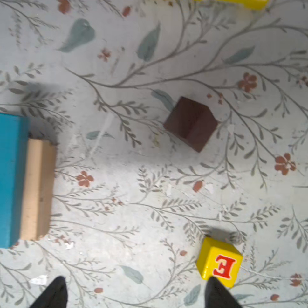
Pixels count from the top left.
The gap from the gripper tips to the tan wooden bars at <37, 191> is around 109 mm.
